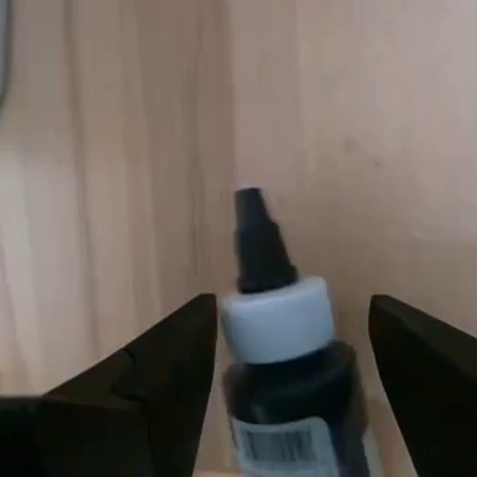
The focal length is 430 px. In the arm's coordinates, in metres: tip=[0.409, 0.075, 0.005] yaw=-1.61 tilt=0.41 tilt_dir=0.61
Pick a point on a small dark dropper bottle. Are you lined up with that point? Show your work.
Small dark dropper bottle: pixel (293, 384)
Where the gripper would land: (296, 317)
Error right in the picture: about 0.003 m
Error up in the picture: about -0.009 m
Picture right, in the arm's axes = (cos(yaw), sin(yaw)) = (cos(-1.61), sin(-1.61)) = (-0.039, -0.999)
Picture up, in the arm's axes = (-sin(yaw), cos(yaw)) = (0.999, -0.039)
Move = error right * picture right + error up * picture up = 0.003 * (-0.039, -0.999) + (-0.009) * (0.999, -0.039) = (-0.009, -0.003) m
Target = tip + move = (0.409, 0.075) + (-0.009, -0.003) = (0.400, 0.072) m
Length of the move = sqrt((-0.009)^2 + (-0.003)^2) = 0.009 m
Lined up (within 0.02 m)? 0.009 < 0.02, so yes
